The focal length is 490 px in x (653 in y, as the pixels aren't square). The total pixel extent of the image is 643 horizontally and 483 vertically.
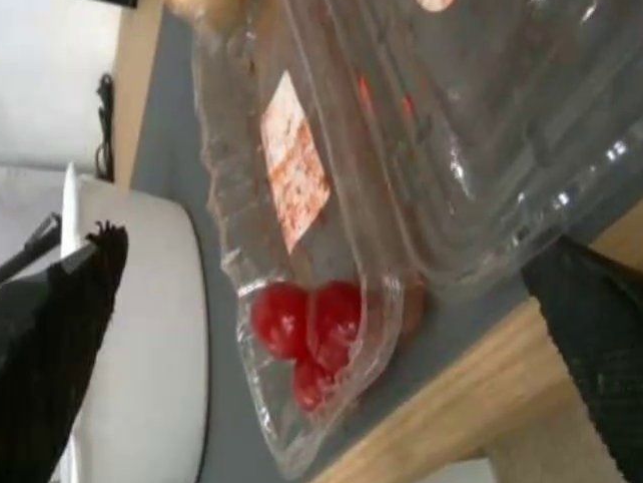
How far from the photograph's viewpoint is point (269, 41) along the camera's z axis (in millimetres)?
262

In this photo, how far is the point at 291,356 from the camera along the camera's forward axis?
0.636 feet

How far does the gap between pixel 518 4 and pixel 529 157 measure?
0.032 metres

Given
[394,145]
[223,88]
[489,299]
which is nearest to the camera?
[489,299]

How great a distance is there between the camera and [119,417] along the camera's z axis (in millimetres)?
297

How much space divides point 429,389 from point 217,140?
0.522 ft

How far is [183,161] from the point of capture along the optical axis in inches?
16.49

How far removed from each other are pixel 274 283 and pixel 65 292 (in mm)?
113

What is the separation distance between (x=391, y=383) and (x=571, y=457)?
84.7cm

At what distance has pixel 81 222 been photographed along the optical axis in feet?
1.026

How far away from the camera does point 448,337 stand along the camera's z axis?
15.7 cm

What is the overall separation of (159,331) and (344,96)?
7.93 inches

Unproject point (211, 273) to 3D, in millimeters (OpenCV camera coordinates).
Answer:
(-80, 17, 348)

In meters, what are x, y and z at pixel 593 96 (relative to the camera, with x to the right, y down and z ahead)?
(0.064, -0.026, 0.119)

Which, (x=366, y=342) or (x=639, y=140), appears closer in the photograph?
(x=639, y=140)

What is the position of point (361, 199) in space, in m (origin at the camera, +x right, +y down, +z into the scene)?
(0.013, -0.010, 0.161)

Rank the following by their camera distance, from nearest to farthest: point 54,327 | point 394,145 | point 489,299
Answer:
point 54,327 < point 489,299 < point 394,145

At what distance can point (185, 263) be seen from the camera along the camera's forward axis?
1.171 ft

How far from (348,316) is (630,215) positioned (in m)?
0.086

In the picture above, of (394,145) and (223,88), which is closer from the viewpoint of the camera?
(394,145)

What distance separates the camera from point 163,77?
1.635 ft

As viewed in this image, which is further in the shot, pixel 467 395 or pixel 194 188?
pixel 194 188

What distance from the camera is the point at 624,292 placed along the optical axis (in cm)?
9.3
